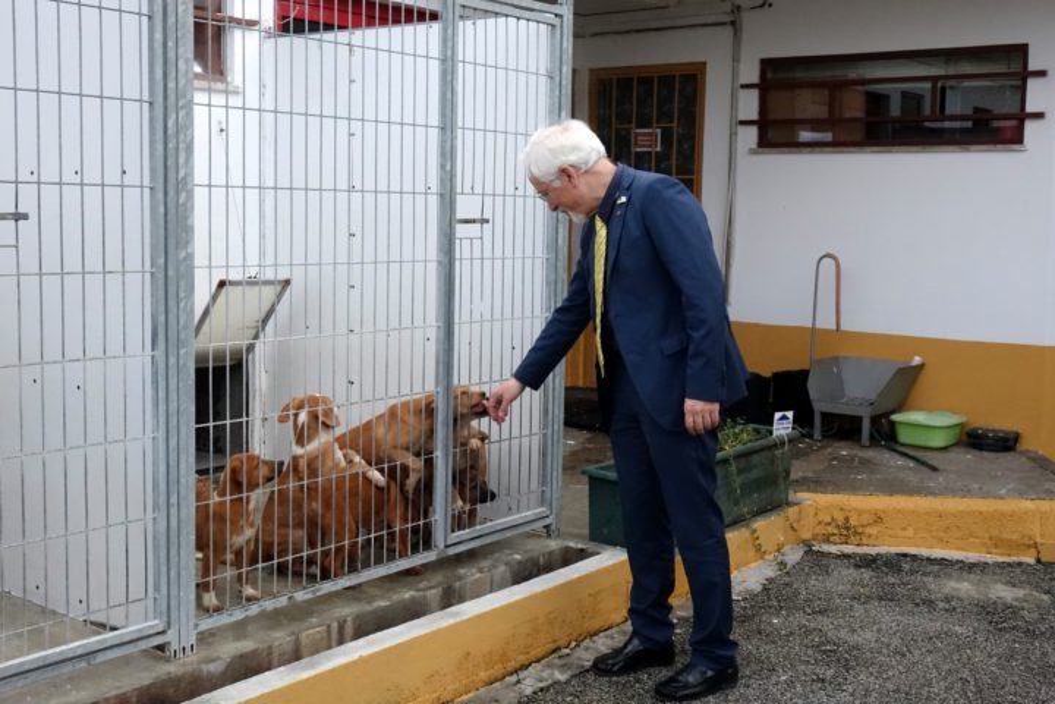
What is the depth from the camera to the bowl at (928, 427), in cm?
668.5
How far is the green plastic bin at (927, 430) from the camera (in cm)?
668.5
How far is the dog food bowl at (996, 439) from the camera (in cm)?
657.5
